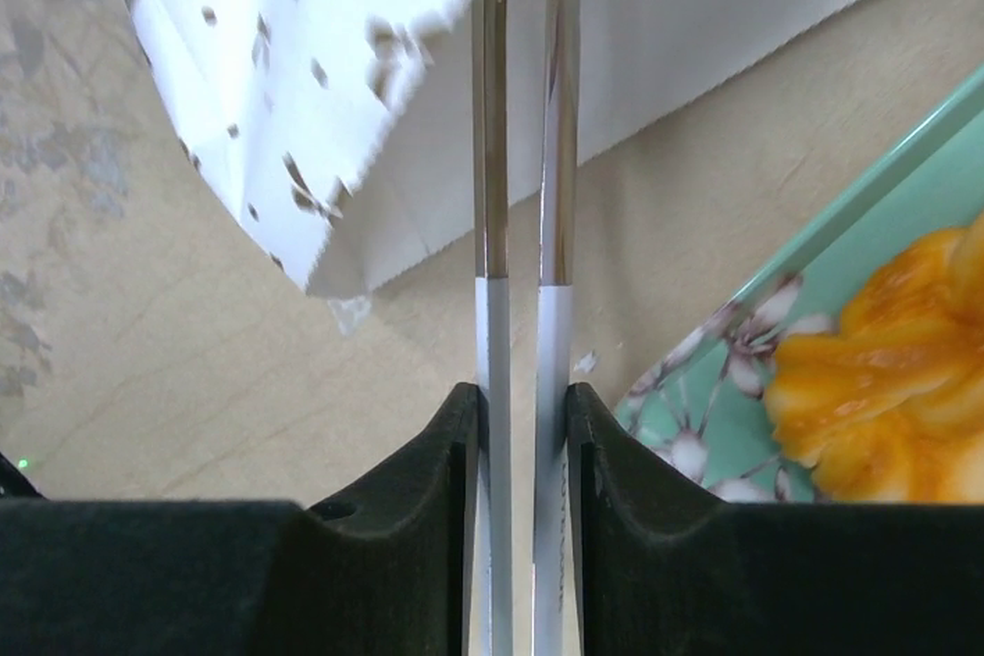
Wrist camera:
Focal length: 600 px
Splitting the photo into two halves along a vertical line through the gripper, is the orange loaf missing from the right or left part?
Left
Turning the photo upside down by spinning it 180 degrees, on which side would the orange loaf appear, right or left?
Left
